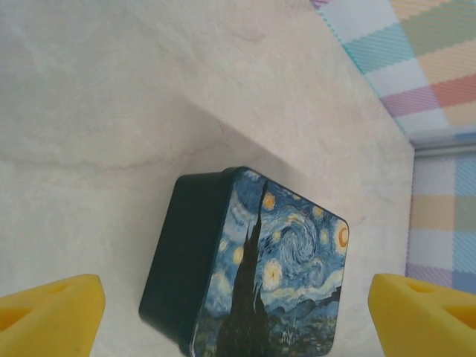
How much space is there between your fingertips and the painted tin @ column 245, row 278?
Roughly 4.4 inches.
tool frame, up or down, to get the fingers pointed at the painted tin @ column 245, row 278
Down.
